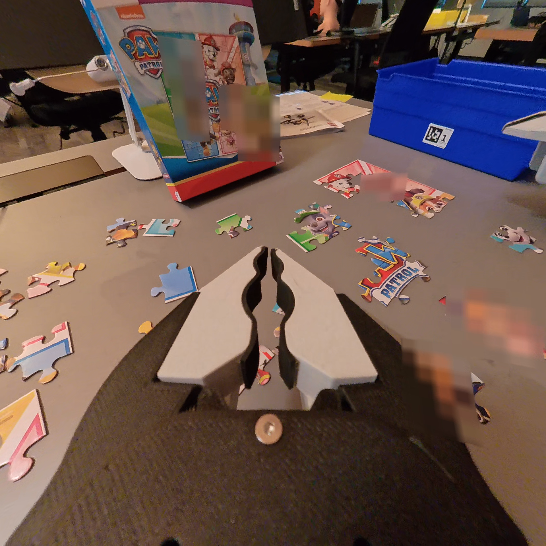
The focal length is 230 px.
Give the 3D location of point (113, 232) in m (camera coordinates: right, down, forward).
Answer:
(-0.200, -0.051, 0.287)

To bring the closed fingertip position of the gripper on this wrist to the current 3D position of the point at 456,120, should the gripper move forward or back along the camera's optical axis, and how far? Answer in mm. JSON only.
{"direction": "forward", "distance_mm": 210}

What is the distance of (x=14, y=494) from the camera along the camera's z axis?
0.132 m

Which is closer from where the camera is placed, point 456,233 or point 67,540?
point 67,540

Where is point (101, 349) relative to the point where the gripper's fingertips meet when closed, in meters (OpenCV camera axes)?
(-0.141, 0.077, 0.035)

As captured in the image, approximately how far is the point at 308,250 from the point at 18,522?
277mm

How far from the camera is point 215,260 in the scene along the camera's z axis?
0.828 ft

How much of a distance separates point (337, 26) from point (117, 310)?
3010 millimetres

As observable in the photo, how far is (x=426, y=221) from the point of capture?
29.2 cm

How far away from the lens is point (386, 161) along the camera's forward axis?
40.4 cm

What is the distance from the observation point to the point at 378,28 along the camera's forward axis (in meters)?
2.478

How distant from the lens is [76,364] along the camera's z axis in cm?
18.0

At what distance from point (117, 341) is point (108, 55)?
0.298 meters

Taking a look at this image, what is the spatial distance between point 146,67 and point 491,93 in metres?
0.442

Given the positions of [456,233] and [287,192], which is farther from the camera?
[287,192]

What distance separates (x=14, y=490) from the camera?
0.435ft

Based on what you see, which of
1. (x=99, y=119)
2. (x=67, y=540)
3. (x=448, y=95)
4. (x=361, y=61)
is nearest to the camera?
(x=67, y=540)

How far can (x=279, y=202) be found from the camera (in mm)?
326

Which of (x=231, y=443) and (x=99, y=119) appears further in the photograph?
(x=99, y=119)

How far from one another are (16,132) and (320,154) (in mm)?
3778

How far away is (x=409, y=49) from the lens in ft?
6.172

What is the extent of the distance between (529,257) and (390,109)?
0.345m

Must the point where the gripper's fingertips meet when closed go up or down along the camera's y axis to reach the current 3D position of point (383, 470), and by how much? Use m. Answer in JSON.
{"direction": "down", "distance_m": 0.053}

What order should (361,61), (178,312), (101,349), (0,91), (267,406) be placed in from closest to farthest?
(178,312)
(267,406)
(101,349)
(0,91)
(361,61)

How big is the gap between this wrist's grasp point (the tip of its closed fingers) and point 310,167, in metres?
0.301

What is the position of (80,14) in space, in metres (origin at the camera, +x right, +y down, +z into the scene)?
(-0.206, -0.276, 0.245)

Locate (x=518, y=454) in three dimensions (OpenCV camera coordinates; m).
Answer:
(0.151, 0.111, 0.140)
